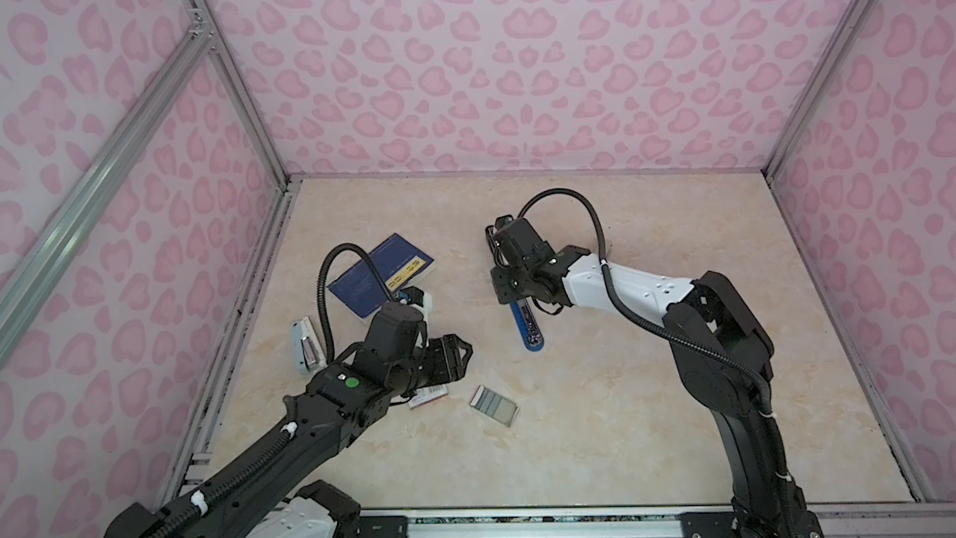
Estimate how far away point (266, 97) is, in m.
1.086
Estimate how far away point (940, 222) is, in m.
0.817
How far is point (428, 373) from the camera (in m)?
0.724
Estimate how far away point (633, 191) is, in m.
1.211
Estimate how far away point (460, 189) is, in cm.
120.8
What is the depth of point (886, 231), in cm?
92.8
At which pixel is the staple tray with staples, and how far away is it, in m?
(500, 409), 0.874 m
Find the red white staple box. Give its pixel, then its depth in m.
(423, 396), 0.883 m
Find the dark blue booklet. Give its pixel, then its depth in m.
(402, 264), 1.050 m
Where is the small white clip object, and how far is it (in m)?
(307, 344), 0.946 m
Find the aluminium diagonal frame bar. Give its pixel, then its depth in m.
(189, 48), 0.879 m
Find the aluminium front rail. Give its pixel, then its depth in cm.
(861, 536), 76.5 cm
